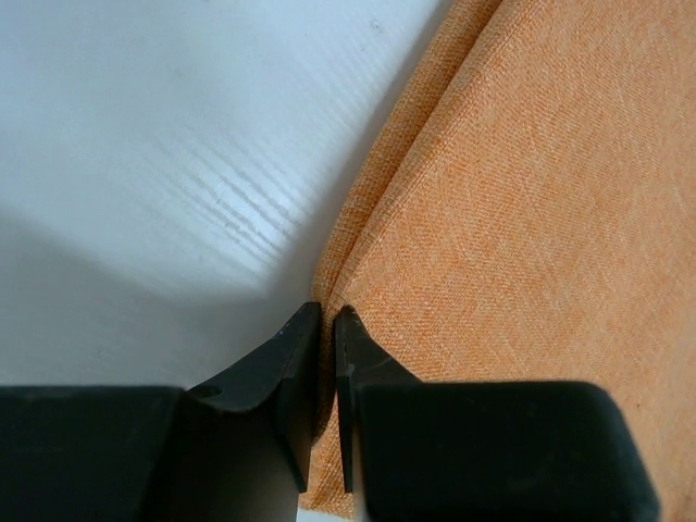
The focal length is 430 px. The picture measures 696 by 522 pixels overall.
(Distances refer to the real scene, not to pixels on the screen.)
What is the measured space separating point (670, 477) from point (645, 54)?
0.327 metres

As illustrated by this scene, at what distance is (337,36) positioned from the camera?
0.475 ft

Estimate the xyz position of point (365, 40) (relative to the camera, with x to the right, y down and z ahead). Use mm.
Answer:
(5, -81, 151)

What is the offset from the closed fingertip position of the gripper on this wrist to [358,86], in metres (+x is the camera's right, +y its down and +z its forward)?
(0.009, -0.081, 0.003)

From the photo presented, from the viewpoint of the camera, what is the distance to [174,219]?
12.6cm

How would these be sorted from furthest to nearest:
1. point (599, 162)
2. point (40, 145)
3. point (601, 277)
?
1. point (601, 277)
2. point (599, 162)
3. point (40, 145)

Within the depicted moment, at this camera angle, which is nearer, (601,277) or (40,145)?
(40,145)

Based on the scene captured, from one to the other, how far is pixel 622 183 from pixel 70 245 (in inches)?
9.82

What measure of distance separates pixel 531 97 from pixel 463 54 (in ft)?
0.125

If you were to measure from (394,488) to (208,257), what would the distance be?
0.364 feet

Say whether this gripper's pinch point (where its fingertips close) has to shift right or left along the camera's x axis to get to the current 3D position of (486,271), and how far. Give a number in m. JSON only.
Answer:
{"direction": "right", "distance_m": 0.063}

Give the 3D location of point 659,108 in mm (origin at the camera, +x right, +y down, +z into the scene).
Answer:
(169, -87, 231)

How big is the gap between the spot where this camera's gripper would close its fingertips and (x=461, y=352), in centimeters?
6.3

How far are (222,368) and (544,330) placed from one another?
0.518ft

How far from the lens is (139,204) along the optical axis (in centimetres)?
12.0

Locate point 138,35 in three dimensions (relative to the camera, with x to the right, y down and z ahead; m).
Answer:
(-0.057, -0.063, 0.113)

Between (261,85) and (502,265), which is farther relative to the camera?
(502,265)

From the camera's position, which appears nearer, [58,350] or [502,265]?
[58,350]

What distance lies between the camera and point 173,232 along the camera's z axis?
12.6 cm

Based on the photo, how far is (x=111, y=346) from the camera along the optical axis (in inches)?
4.78

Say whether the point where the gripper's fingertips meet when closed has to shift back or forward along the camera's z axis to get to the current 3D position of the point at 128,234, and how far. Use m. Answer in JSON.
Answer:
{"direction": "back", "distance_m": 0.030}

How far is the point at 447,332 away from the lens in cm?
17.1

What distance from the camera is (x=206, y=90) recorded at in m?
0.125

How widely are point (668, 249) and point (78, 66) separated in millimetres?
317

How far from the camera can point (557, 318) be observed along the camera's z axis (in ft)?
0.716

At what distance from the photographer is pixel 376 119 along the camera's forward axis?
0.158m

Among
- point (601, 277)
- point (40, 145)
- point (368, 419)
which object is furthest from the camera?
point (601, 277)
